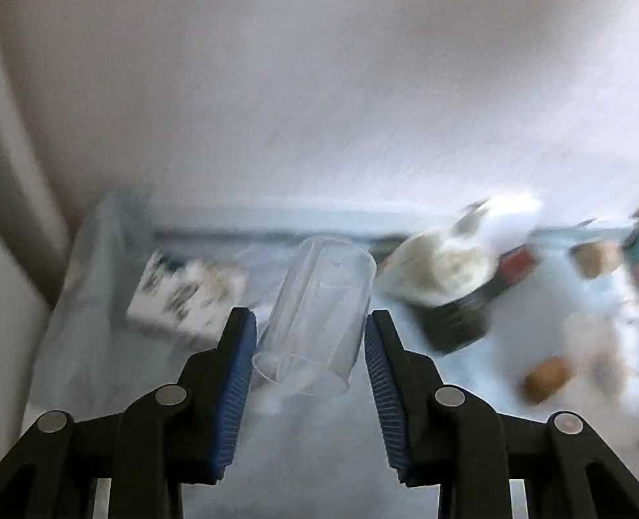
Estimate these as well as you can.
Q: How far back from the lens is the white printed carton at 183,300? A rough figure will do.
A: about 26 centimetres
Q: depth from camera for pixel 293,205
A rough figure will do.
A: about 26 centimetres
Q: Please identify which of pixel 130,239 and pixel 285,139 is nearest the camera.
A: pixel 285,139
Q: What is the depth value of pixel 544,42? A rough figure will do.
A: about 17 centimetres
